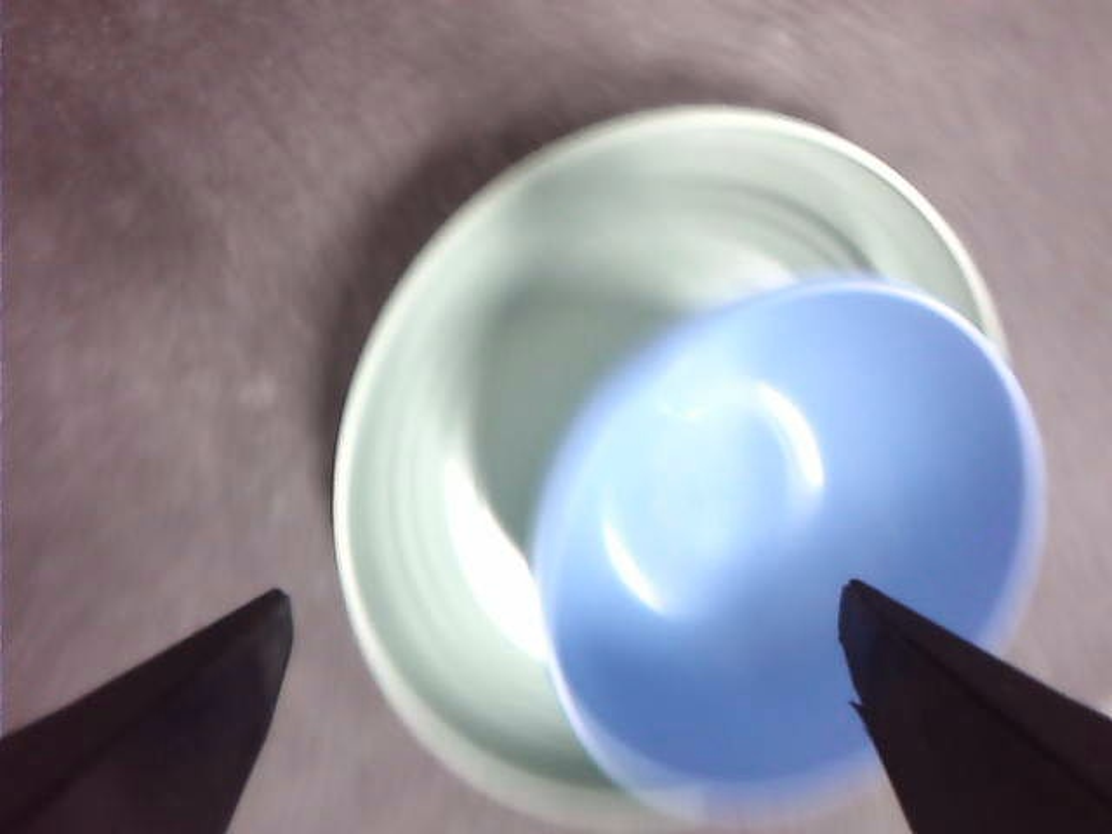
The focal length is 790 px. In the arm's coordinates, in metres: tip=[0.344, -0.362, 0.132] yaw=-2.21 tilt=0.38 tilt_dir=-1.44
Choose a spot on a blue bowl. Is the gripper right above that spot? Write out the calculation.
Blue bowl: at (824, 433)
Where the gripper would land: (474, 490)
Error right in the image ≈ 0.103 m
Error up in the image ≈ 0.013 m
Image right, in the arm's axes = (cos(yaw), sin(yaw)) = (cos(-2.21), sin(-2.21)) = (-0.597, -0.803)
Image up, in the arm's axes = (-sin(yaw), cos(yaw)) = (0.803, -0.597)
Move = error right × image right + error up × image up = 0.103 × (-0.597, -0.803) + 0.013 × (0.803, -0.597) = (-0.051, -0.090) m
New position = tip + move = (0.344, -0.362) + (-0.051, -0.090) = (0.293, -0.452) m
Distance to move = √((-0.051)² + (-0.090)²) = 0.103 m
Lined up (within 0.02 m)? 0.103 ≥ 0.02, so no
